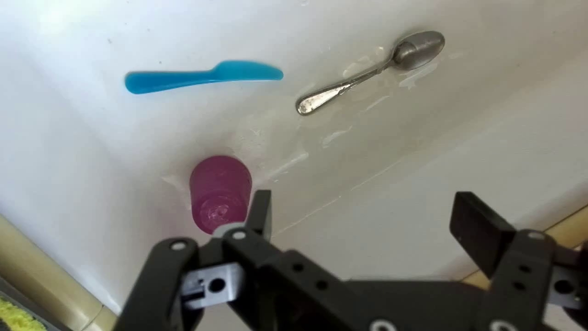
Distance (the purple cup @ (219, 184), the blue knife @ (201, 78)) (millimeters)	125
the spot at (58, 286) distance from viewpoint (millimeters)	260
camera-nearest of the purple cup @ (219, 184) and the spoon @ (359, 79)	purple cup
